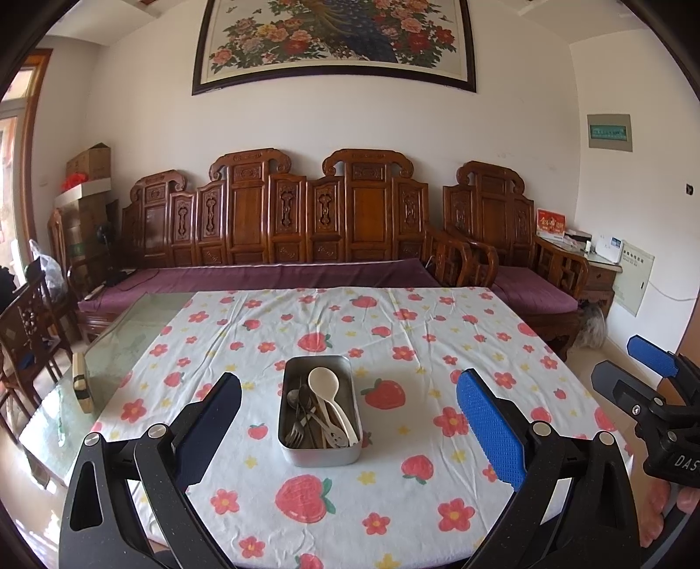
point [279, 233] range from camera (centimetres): 147.0
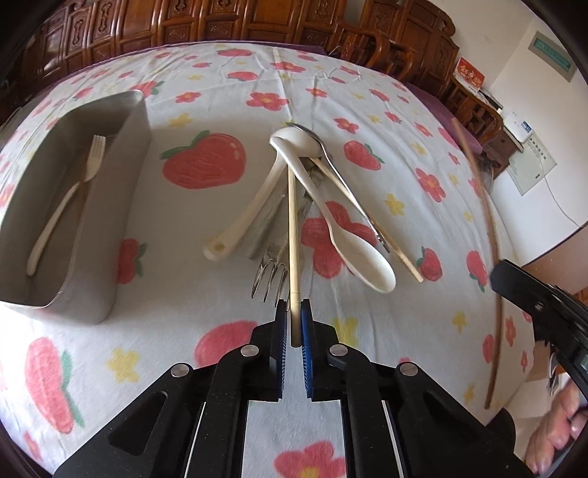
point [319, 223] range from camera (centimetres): 17.9
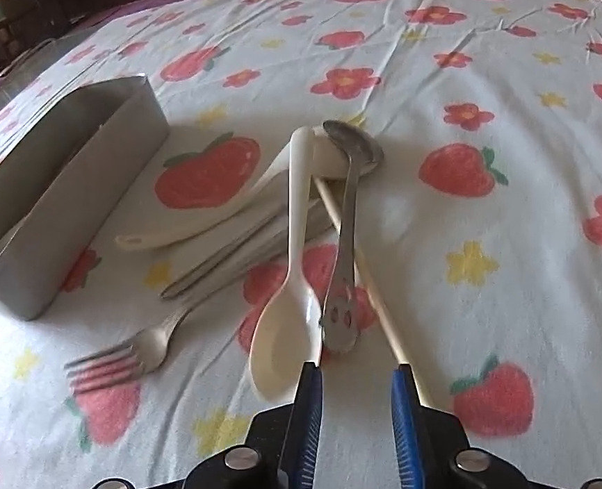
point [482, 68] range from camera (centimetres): 32.1
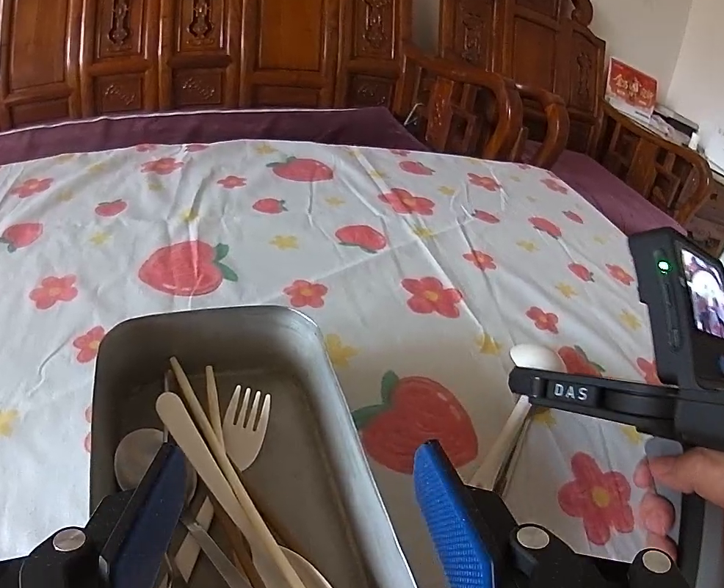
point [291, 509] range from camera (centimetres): 21.5
